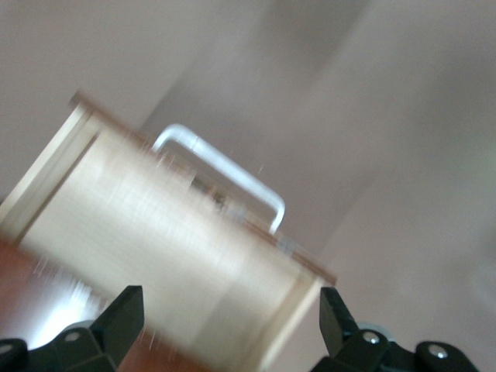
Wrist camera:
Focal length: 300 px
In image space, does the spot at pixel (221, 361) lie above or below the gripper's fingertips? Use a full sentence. In the image, the spot at pixel (221, 361) is below the gripper's fingertips.
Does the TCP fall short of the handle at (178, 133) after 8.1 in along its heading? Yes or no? yes
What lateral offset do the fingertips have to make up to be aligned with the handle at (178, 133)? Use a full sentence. Measured sideways from the fingers, the position of the handle at (178, 133) is 104 mm to the left.
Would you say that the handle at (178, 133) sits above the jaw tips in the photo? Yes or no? Yes.
